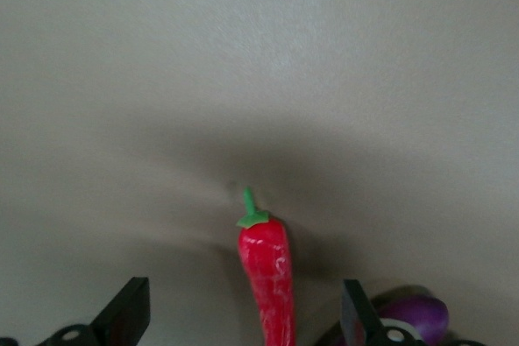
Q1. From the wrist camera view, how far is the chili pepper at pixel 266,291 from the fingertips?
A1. 54 mm

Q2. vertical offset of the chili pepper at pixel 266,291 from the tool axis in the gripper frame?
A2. 25 mm down

